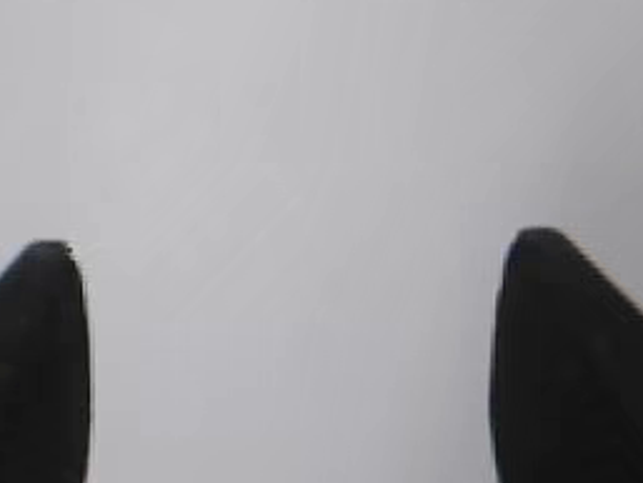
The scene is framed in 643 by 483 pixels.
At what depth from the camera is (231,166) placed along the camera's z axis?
0.35 meters

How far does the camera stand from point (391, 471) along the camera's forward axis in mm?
356

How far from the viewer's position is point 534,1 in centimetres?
34.4

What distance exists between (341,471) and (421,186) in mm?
83

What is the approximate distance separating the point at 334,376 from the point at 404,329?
0.02m

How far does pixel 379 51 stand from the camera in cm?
34.7

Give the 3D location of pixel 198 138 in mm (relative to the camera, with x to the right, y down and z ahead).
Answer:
(-35, -29, 352)

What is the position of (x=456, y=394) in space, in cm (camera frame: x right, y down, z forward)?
(3.8, 4.2, 35.3)

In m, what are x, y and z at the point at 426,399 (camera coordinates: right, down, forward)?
(0.029, 0.044, 0.354)

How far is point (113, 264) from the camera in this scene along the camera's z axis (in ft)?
1.17

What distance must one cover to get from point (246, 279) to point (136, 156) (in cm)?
4.7

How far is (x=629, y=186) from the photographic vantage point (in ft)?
1.14

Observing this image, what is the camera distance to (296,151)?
35.1 cm

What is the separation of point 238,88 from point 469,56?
0.07 m

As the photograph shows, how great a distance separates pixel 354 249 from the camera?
0.35 metres

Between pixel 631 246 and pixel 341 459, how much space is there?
0.330 feet

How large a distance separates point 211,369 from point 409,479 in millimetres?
63

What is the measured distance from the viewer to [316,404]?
35.6cm
